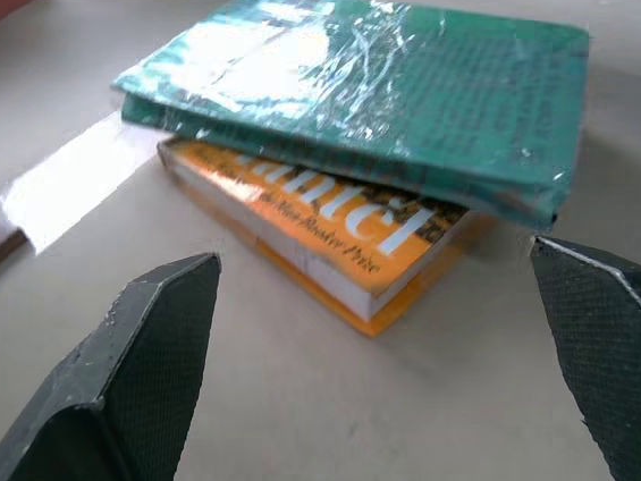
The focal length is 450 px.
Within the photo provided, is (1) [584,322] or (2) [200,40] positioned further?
(2) [200,40]

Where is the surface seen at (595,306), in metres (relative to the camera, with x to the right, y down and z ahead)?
(0.048, 0.012, 0.075)

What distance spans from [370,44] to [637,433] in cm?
22.0

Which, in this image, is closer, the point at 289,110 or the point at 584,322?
the point at 584,322

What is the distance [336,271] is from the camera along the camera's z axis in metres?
0.160

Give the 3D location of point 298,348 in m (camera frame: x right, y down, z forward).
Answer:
(-0.008, 0.040, 0.166)

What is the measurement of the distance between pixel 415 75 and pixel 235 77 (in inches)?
3.54

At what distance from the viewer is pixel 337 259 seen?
0.162 meters

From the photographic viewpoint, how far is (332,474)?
138 mm

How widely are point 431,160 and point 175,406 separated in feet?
0.429

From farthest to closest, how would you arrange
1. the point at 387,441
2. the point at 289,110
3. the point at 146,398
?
the point at 289,110 → the point at 387,441 → the point at 146,398

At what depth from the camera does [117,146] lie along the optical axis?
260 millimetres

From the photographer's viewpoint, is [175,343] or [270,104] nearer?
[175,343]

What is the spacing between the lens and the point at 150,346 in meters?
0.068

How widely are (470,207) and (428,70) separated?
85mm

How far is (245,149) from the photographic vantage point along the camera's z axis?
0.671 feet

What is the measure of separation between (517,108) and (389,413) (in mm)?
138

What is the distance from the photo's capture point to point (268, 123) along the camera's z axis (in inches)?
7.80

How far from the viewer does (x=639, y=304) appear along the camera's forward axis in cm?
6.5

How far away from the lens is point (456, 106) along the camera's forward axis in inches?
7.66

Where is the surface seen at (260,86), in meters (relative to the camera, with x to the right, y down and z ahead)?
(-0.029, -0.075, 0.219)

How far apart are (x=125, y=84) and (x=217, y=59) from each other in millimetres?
49

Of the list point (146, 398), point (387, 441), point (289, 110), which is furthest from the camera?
point (289, 110)
